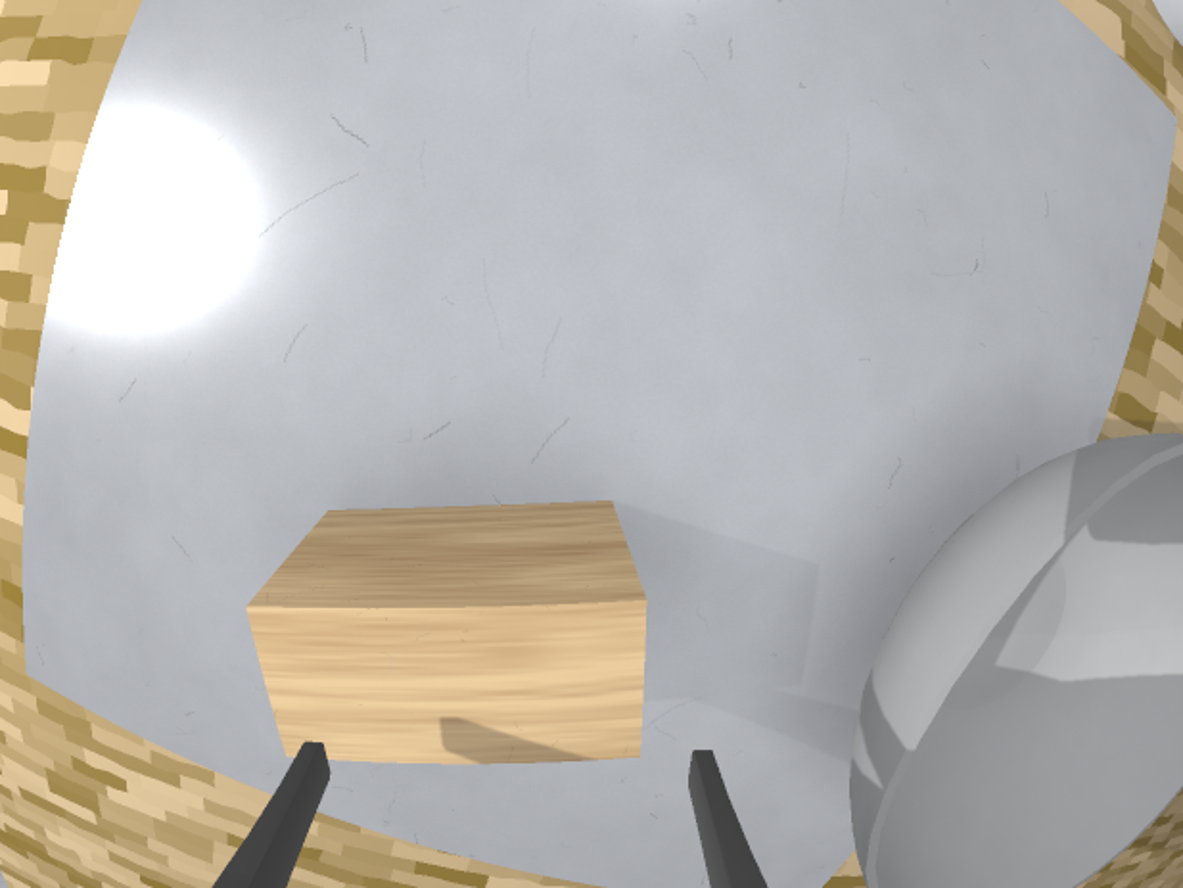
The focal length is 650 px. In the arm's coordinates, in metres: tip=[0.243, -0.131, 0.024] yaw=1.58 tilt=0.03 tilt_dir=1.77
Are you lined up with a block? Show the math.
Block: pixel (457, 635)
Going straight down, the gripper lands at: (508, 698)
Error right in the picture ≈ -0.010 m
Error up in the picture ≈ 0.016 m
Picture right, in the arm's axes = (cos(yaw), sin(yaw)) = (cos(1.58), sin(1.58)) = (-0.009, 1.000)
Picture up, in the arm's axes = (-sin(yaw), cos(yaw)) = (-1.000, -0.009)
Move = error right × picture right + error up × picture up = -0.010 × (-0.009, 1.000) + 0.016 × (-1.000, -0.009) = (-0.016, -0.010) m
Goal = tip + move = (0.243, -0.131) + (-0.016, -0.010) = (0.227, -0.141) m
Distance to move = √((-0.016)² + (-0.010)²) = 0.019 m
Lined up (within 0.02 m)? 0.019 < 0.02, so yes
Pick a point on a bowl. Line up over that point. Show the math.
Bowl: pixel (1059, 676)
Going straight down, the gripper lands at: (508, 698)
Error right in the picture ≈ 0.226 m
Error up in the picture ≈ -0.060 m (measured parallel to the ground, though from here the point appears above the landing spot)
Picture right, in the arm's axes = (cos(yaw), sin(yaw)) = (cos(1.58), sin(1.58)) = (-0.009, 1.000)
Picture up, in the arm's axes = (-sin(yaw), cos(yaw)) = (-1.000, -0.009)
Move = error right × picture right + error up × picture up = 0.226 × (-0.009, 1.000) + (-0.060) × (-1.000, -0.009) = (0.058, 0.227) m
Goal = tip + move = (0.243, -0.131) + (0.058, 0.227) = (0.301, 0.096) m
Distance to move = √(0.058² + 0.227²) = 0.234 m
Lined up already (within 0.02 m)? 0.234 ≥ 0.02, so no
